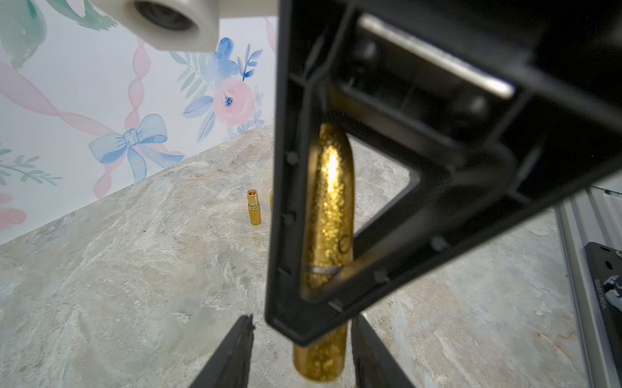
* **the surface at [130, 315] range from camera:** 269 mm
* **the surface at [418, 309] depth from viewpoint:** 287 mm
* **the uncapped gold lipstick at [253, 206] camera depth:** 368 mm
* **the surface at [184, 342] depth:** 249 mm
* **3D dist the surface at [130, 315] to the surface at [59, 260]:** 167 mm
